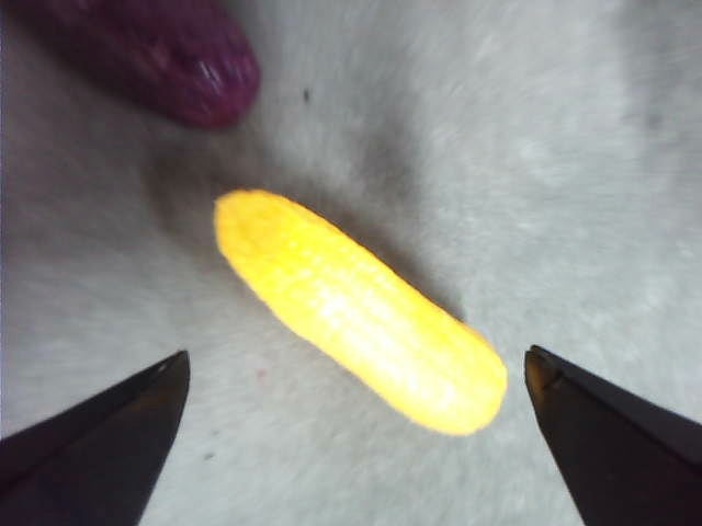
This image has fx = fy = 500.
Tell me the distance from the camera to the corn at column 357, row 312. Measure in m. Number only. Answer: 0.167
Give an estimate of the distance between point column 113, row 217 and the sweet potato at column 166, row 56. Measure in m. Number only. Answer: 0.060
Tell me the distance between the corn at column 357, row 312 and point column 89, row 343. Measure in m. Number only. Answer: 0.091
